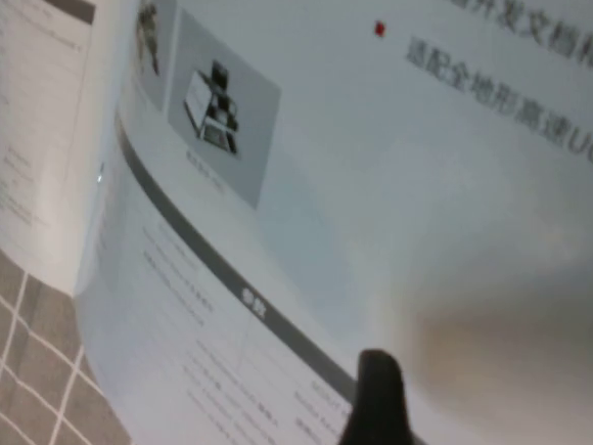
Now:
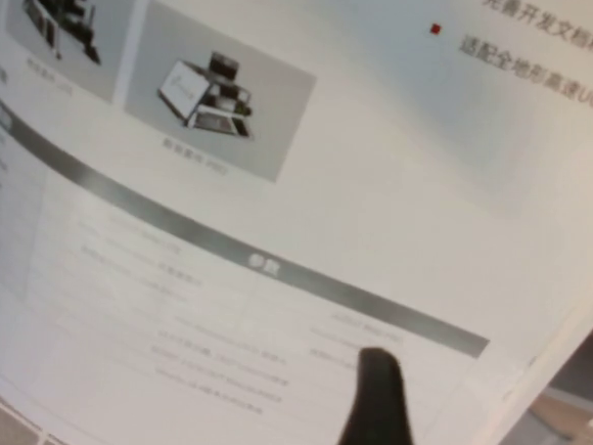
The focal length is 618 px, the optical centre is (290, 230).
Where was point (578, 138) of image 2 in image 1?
out of view
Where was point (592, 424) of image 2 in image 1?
out of view
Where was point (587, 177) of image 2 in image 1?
out of view
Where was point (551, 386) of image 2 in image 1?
out of view
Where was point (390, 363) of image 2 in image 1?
on the gripper
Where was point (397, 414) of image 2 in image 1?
on the gripper
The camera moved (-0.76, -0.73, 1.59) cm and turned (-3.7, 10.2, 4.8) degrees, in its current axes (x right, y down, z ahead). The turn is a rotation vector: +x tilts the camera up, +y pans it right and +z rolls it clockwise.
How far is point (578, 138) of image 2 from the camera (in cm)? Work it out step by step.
Match in image 1: out of view, so can't triangulate
Depth: about 15.1 cm
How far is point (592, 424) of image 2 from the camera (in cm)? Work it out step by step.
Match in image 1: out of view, so can't triangulate
Depth: about 19.7 cm
